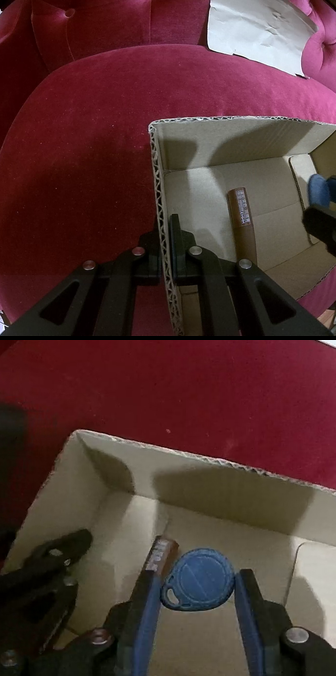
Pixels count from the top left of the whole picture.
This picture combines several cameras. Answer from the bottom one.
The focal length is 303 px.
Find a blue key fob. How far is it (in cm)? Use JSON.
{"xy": [201, 579], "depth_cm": 12.3}
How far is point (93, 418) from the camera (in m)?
0.257
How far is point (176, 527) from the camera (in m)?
0.210
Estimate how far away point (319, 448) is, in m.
0.235
